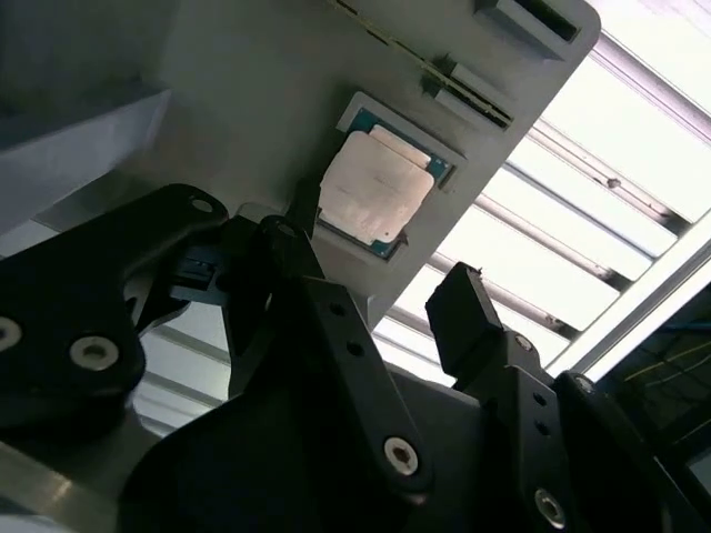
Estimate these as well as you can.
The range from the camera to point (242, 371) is 4 inches.
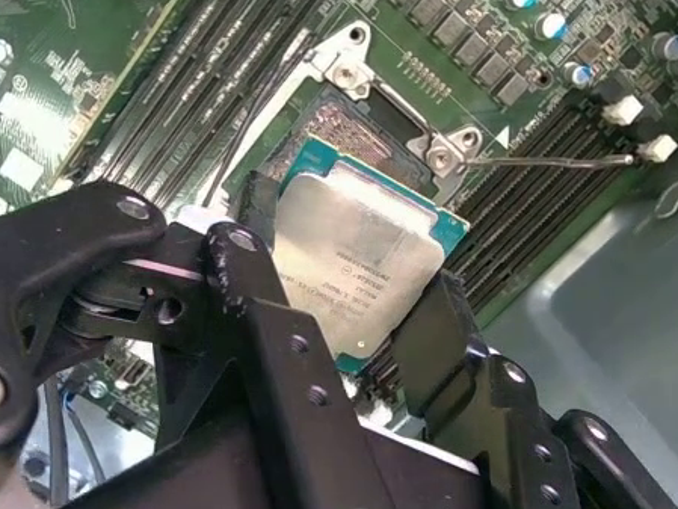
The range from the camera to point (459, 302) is 6 inches.
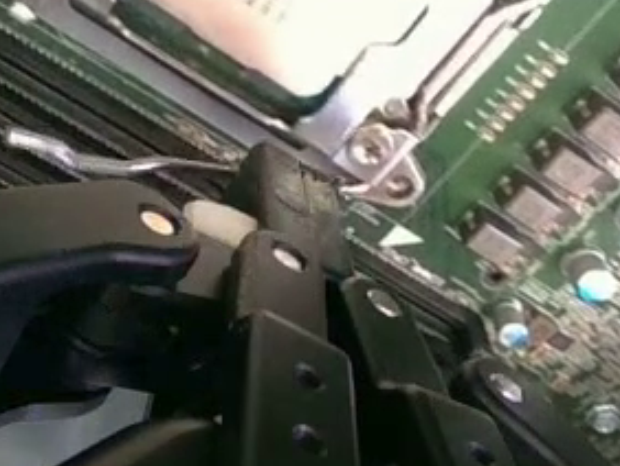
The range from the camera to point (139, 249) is 4 inches.
